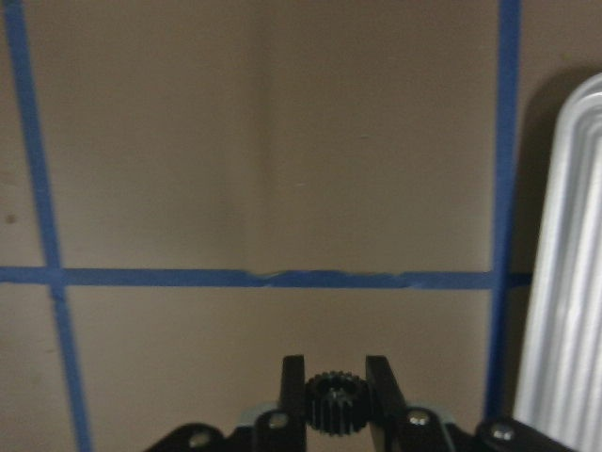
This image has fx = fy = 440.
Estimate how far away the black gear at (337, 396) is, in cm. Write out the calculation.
Physical size ≈ 1.9 cm
Edge pixels: (337, 372), (337, 434)
Apparent size = 434 − 372 = 62 px
Distance from the camera = focal length × physical size ÷ apparent size = 440 × 1.9 ÷ 62 = 13.5 cm
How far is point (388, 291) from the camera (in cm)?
26.3
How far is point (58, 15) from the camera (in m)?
0.24
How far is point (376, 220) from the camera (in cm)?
25.4
